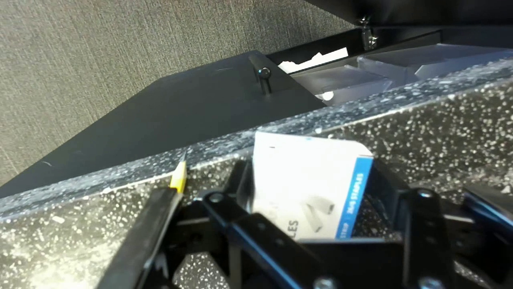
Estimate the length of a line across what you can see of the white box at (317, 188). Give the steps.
Real span ≈ 5.7 cm
Opposite edges: (254, 183), (363, 193)
Span in pixels = √((363 − 254)² + (193 − 183)²) = 109 px
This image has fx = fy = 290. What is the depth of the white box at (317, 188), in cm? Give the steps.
Distance from the camera = focal length × real span / span in pixels = 290 × 5.7 / 109 = 15.2 cm
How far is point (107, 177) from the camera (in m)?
0.178
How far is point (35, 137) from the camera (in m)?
1.066
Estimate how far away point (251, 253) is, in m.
0.091
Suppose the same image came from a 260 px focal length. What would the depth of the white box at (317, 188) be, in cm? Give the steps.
Distance from the camera = focal length × real span / span in pixels = 260 × 5.7 / 109 = 13.6 cm
